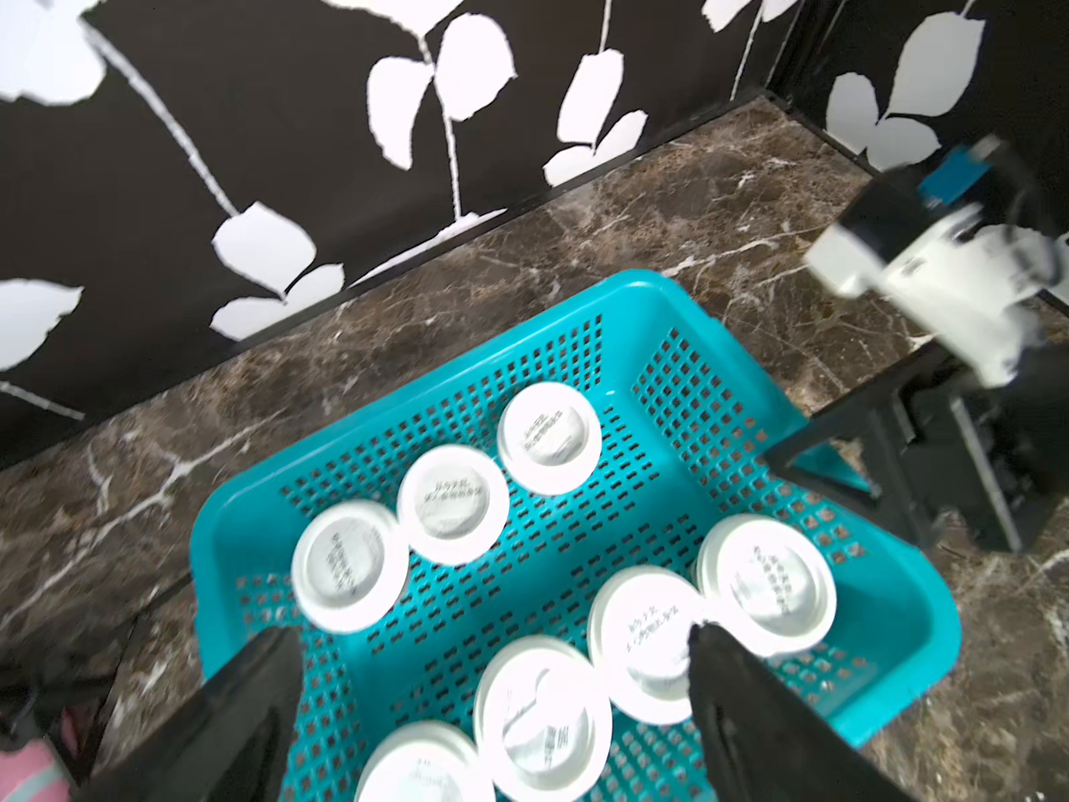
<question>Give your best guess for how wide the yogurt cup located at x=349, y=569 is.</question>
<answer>Approximately 7.1 cm.</answer>
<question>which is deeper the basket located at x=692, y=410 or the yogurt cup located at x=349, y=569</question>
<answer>the basket</answer>
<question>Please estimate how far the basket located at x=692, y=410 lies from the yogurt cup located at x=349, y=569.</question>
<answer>Approximately 25.5 cm.</answer>
